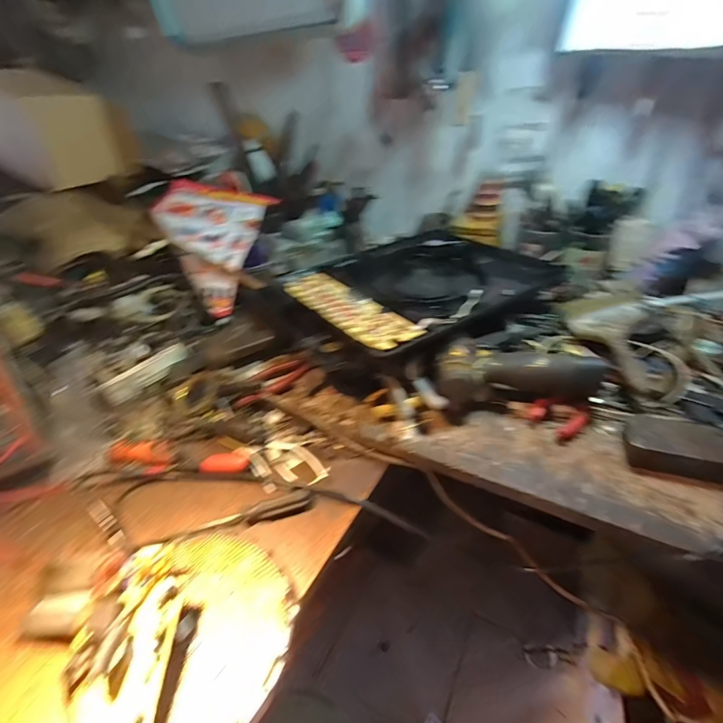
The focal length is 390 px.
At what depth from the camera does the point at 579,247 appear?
75.9 centimetres

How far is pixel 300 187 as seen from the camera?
1.007 metres

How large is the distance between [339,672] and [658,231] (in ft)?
3.947

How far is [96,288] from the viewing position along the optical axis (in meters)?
0.662

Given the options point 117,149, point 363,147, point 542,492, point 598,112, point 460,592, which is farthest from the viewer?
point 460,592

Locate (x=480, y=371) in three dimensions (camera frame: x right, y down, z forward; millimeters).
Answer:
(148, 12, 485)

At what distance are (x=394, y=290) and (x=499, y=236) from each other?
1.114 ft

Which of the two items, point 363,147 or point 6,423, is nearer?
point 6,423

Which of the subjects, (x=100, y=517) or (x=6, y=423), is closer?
(x=100, y=517)

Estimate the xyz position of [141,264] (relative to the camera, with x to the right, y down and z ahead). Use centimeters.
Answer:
(-41.4, -18.3, 72.8)

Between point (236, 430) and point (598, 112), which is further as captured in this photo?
point (598, 112)

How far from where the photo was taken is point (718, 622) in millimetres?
715

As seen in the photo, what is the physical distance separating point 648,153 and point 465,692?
4.213ft

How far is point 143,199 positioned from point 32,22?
0.657m

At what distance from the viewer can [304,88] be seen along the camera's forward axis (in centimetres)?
87.2

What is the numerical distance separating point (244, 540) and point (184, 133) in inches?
43.37

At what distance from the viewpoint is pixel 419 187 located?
0.936 meters

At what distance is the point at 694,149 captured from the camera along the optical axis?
2.307 ft

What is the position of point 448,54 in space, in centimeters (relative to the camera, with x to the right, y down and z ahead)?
(17.9, -62.9, 79.3)

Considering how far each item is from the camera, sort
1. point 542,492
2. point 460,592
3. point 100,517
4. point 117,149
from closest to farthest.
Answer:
1. point 100,517
2. point 542,492
3. point 117,149
4. point 460,592

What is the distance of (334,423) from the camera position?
1.677ft

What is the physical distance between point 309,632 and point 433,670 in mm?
331

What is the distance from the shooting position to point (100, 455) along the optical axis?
50.5 cm
